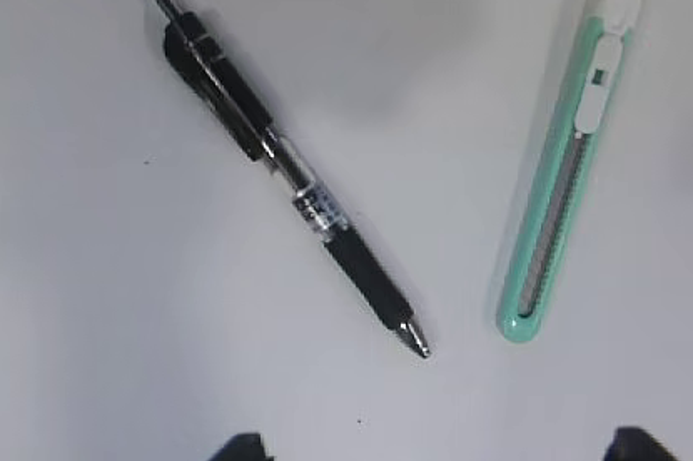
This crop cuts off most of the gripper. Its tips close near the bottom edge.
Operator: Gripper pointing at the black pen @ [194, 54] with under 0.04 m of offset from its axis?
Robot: no
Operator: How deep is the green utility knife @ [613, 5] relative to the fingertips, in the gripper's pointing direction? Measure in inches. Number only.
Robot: 7.6
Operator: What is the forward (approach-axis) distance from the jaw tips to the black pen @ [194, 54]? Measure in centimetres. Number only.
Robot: 17.0
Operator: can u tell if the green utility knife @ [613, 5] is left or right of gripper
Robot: right
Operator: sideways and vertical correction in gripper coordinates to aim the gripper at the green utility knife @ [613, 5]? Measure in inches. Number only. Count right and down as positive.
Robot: 2.6, -1.7
